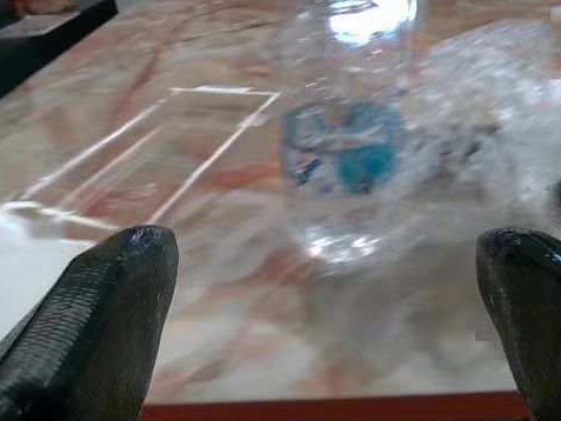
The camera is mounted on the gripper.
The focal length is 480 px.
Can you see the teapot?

no

Which is at less depth: the spot at pixel <52, 107> or the bottle? It may not be in the frame, in which case answer "n/a".

That's the bottle.

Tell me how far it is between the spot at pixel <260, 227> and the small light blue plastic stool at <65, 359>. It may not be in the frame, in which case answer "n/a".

n/a

